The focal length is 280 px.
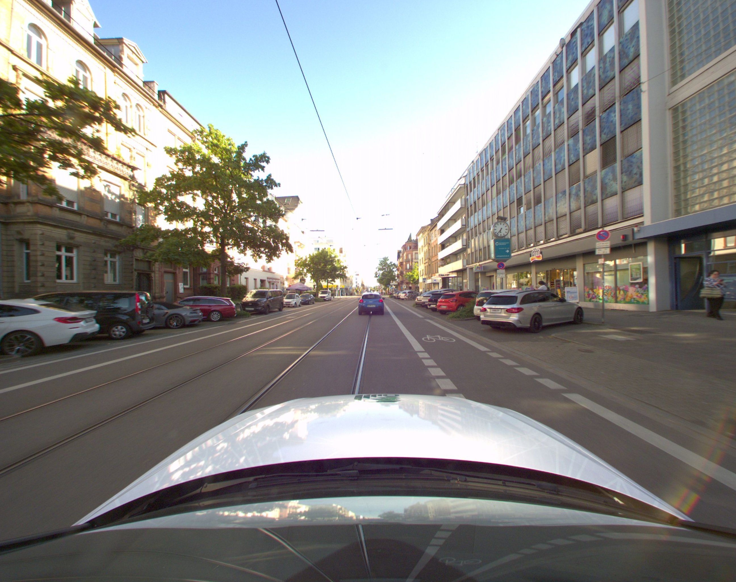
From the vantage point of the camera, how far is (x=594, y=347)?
6.84 metres

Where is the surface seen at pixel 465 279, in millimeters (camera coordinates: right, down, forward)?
(13412, -1406, 39888)

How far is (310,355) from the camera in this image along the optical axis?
6825mm

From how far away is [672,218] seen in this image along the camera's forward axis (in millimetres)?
10875

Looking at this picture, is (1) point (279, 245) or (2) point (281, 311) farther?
(2) point (281, 311)

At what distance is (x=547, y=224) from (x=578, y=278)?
14.6 feet

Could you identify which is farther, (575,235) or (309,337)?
(575,235)

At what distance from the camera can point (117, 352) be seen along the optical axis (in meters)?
7.78

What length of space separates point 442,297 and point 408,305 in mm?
12420

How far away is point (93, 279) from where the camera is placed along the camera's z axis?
51.4 ft

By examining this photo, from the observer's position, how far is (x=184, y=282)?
26253 millimetres

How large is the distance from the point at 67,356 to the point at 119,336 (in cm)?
281

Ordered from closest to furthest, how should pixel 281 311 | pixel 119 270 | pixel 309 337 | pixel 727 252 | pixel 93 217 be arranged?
pixel 309 337, pixel 727 252, pixel 93 217, pixel 119 270, pixel 281 311

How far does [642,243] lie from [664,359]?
1113 cm

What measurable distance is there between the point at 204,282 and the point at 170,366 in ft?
79.0

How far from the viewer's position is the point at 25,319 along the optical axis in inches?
296

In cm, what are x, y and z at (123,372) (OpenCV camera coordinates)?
(-515, 168, 568)

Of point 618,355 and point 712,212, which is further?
point 712,212

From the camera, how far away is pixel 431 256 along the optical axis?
59.8 metres

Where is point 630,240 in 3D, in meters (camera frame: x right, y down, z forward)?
(12.15, -2.29, 12.98)

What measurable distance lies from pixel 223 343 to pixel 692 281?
19.2 meters

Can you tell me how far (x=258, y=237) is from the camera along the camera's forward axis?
16.7 meters

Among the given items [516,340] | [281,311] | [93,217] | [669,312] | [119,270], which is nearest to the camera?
[516,340]
